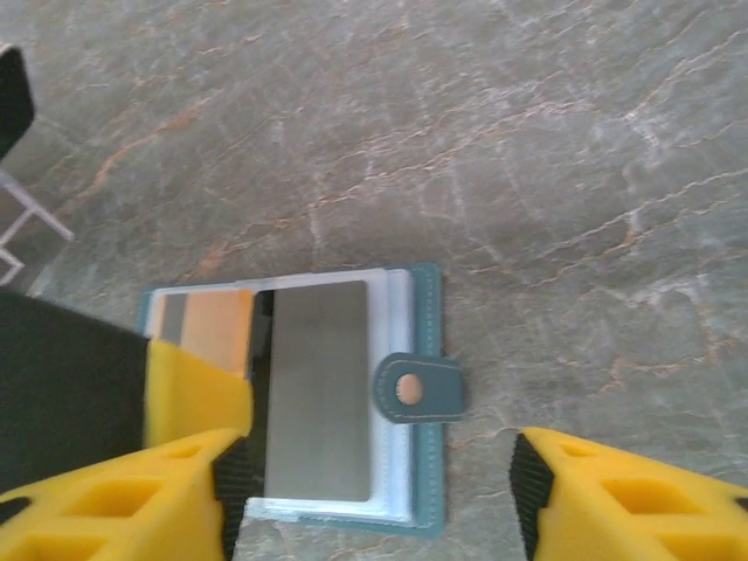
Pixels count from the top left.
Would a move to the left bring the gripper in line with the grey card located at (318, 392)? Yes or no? Yes.
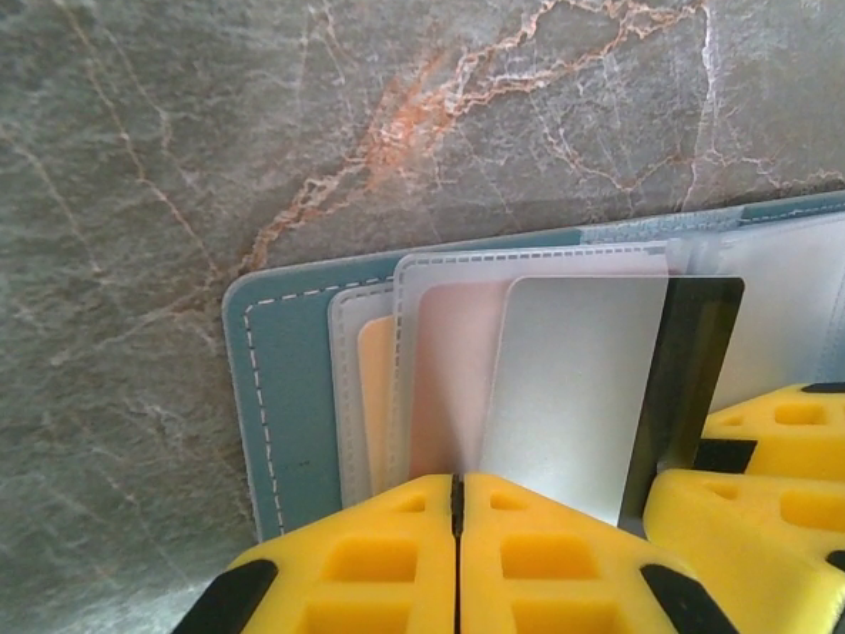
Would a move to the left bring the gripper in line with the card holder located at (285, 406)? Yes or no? Yes.
